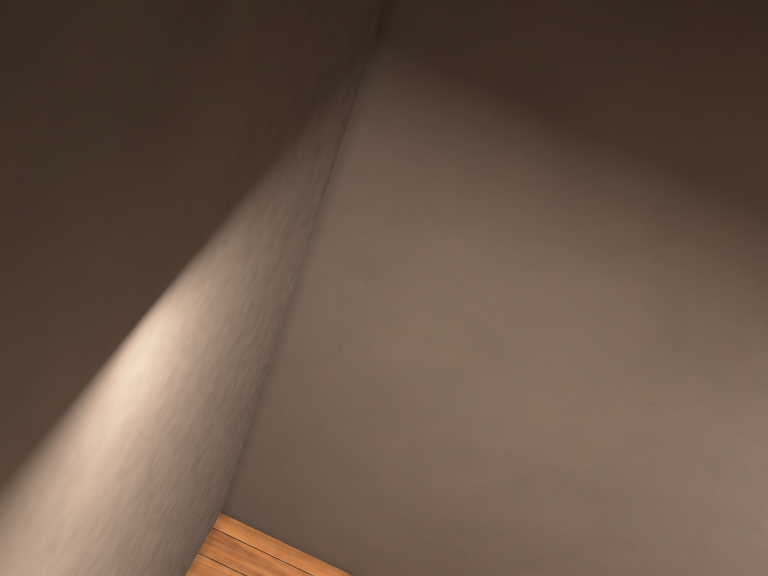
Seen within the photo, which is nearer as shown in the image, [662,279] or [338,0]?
[338,0]

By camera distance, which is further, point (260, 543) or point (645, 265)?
point (260, 543)

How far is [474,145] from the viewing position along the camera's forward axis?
1792 mm

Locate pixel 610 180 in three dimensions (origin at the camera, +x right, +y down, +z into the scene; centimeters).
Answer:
(56.2, -26.7, 174.2)

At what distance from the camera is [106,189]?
708mm

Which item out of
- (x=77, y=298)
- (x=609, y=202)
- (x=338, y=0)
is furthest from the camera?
(x=609, y=202)

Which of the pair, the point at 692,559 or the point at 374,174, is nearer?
the point at 374,174

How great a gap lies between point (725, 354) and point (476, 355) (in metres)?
0.705

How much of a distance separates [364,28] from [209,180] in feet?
2.322

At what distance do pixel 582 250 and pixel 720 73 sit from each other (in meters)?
0.546

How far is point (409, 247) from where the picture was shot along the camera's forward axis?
2035 mm

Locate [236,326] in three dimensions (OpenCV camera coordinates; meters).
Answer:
(-0.346, 0.090, 1.644)

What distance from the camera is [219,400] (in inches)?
73.48

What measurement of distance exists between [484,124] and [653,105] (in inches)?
15.52

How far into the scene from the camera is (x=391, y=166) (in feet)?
6.224

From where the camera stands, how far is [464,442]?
245.0 cm

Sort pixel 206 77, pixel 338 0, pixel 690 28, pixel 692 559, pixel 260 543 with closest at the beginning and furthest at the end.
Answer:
pixel 206 77
pixel 338 0
pixel 690 28
pixel 692 559
pixel 260 543

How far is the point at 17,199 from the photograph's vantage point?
0.567 m

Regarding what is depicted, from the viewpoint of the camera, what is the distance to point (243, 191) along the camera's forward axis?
1190mm

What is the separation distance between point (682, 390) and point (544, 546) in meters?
0.949

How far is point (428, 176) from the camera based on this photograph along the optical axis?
1.882 m

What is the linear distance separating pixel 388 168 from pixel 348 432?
1.117 metres

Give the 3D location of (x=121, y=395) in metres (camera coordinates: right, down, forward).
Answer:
(-0.393, 0.161, 1.050)
